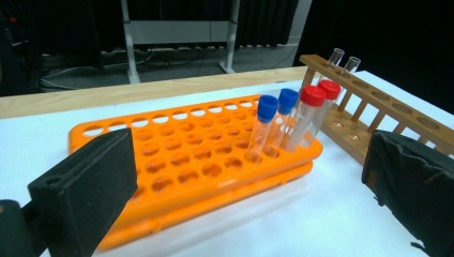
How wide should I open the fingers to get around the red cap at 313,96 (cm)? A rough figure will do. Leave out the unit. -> 2
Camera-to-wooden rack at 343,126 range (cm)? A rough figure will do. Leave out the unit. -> 36
